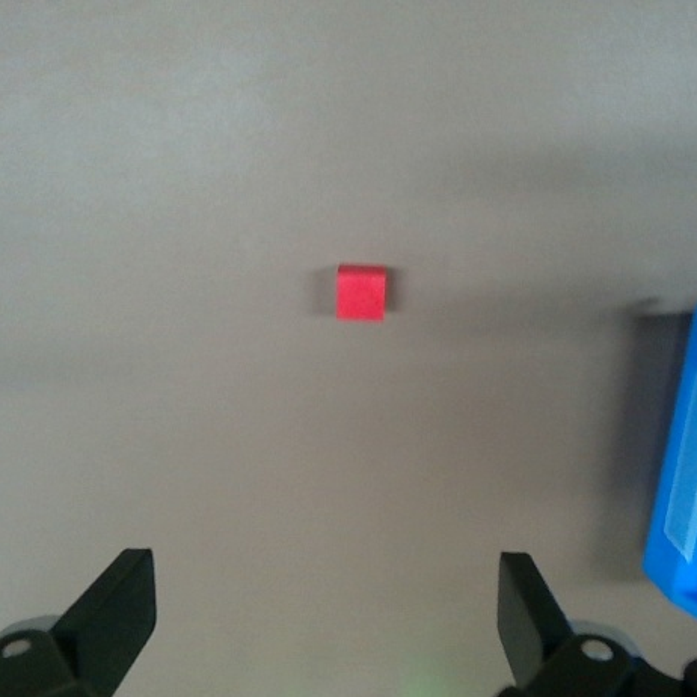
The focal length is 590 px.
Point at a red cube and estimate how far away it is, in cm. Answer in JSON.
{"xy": [362, 285], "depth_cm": 41.7}
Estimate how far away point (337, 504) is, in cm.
50.9
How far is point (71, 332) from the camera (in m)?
0.456
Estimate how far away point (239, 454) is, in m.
0.493
